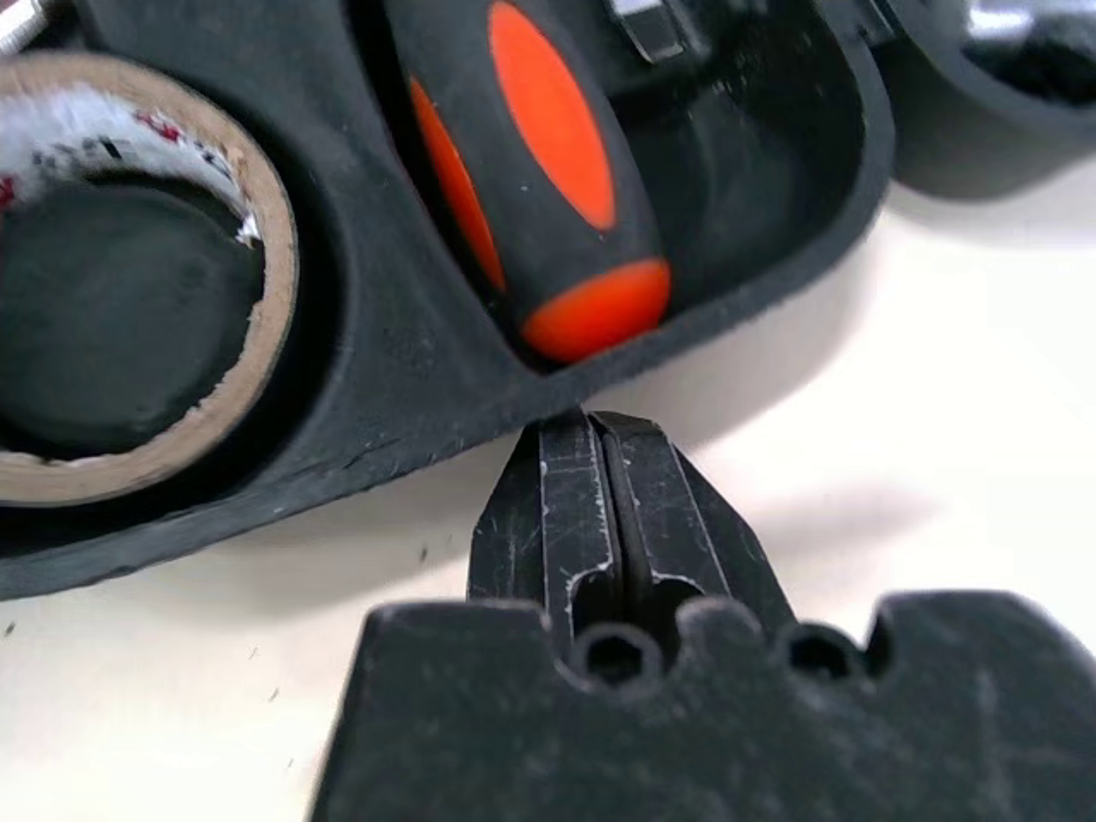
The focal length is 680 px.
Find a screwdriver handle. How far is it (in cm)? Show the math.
Position in the image: (531, 170)
Edge pixels: (446, 196), (619, 125)
Apparent size = √((619 - 446)² + (196 - 125)²) = 187 px
Actual size ≈ 2.6 cm
Distance = focal length · actual size / apparent size = 680 · 2.6 / 187 = 9.5 cm
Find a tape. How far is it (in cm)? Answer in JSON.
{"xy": [103, 276], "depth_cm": 10.5}
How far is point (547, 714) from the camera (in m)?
0.046
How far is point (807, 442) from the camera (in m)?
0.113
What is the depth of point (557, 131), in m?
0.090
